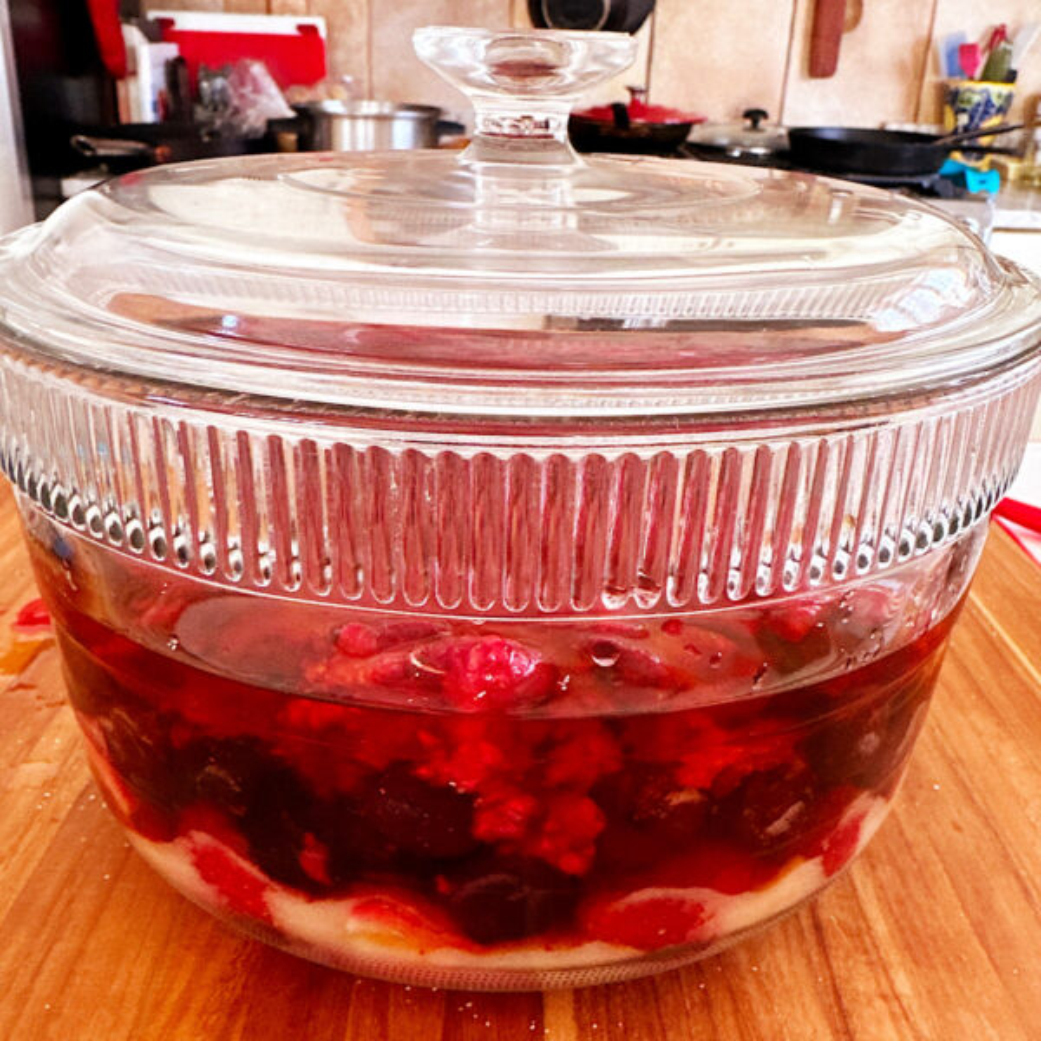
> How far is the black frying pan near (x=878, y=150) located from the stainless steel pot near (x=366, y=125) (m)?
0.86
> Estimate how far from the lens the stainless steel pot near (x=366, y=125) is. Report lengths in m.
2.91
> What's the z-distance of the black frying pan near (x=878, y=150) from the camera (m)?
2.69
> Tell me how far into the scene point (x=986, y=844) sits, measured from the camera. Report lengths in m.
1.32
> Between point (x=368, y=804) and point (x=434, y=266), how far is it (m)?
0.36
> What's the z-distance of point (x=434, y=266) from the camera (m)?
1.14
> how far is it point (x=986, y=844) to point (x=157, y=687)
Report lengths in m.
0.64
